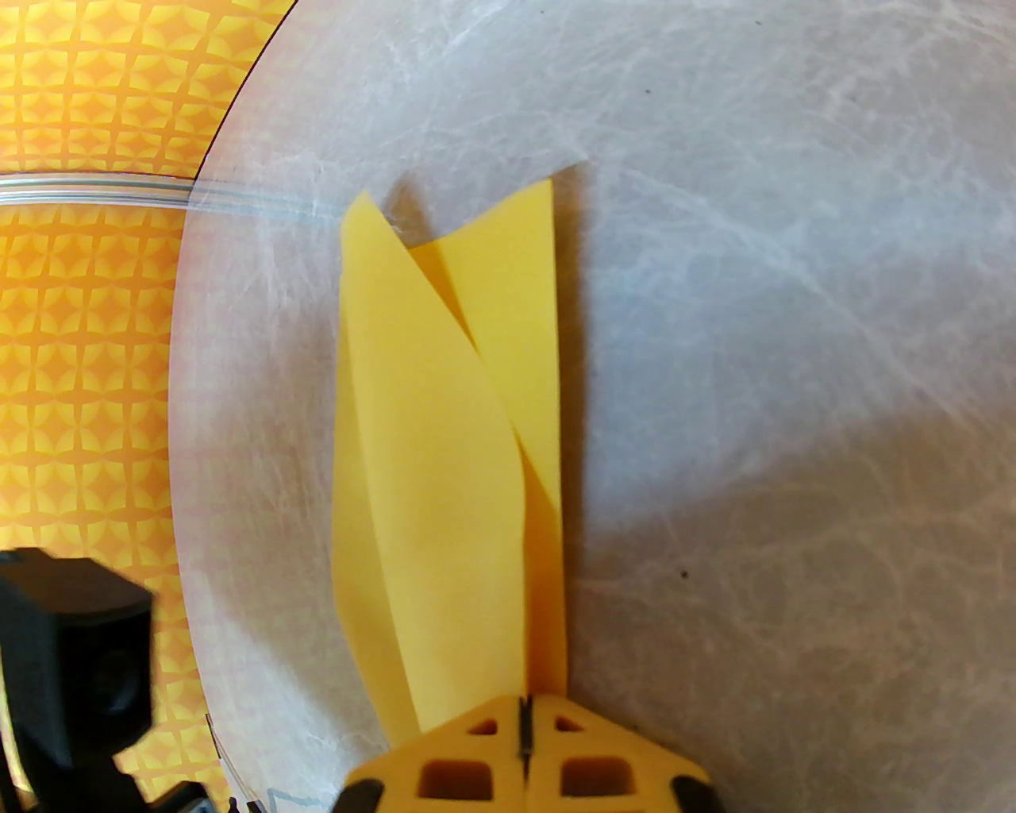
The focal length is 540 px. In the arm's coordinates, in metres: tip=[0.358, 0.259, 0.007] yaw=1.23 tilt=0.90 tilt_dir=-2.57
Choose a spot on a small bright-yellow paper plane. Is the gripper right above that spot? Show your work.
Small bright-yellow paper plane: pixel (428, 444)
Going straight down, the gripper lands at: (544, 694)
Error right in the picture: about -0.027 m
Error up in the picture: about 0.048 m
Picture right, in the arm's axes = (cos(yaw), sin(yaw)) = (cos(1.23), sin(1.23)) = (0.334, 0.942)
Picture up, in the arm's axes = (-sin(yaw), cos(yaw)) = (-0.942, 0.334)
Move = error right * picture right + error up * picture up = -0.027 * (0.334, 0.942) + 0.048 * (-0.942, 0.334) = (-0.054, -0.009) m
Target = tip + move = (0.358, 0.259) + (-0.054, -0.009) = (0.304, 0.250) m
Distance to move = sqrt((-0.054)^2 + (-0.009)^2) = 0.055 m
Lined up (within 0.02 m)? 0.055 >= 0.02, so no
